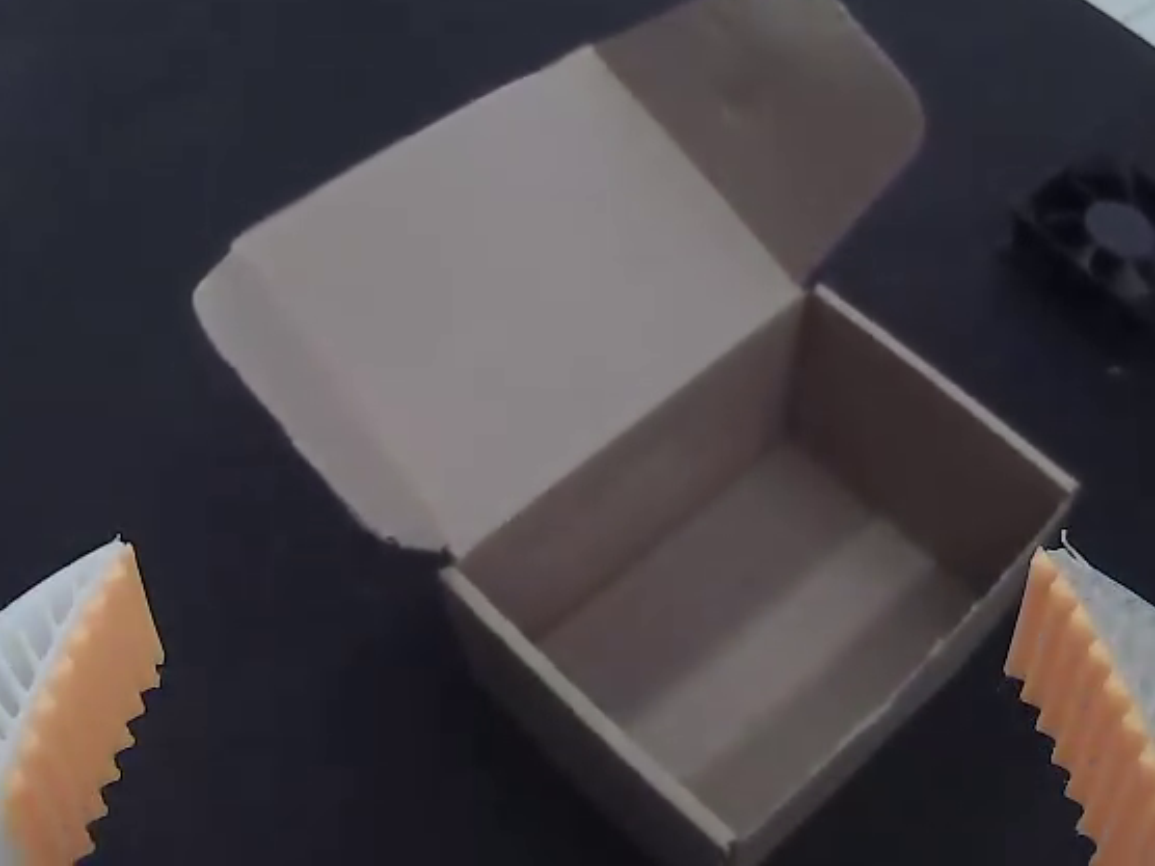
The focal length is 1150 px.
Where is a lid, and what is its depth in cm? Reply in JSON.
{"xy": [472, 310], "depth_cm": 37.1}
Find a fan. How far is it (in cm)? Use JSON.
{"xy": [1102, 223], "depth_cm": 53.2}
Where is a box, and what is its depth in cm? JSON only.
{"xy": [732, 524], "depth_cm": 45.0}
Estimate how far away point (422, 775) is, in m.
0.392
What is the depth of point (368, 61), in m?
0.655
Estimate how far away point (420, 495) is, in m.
0.349
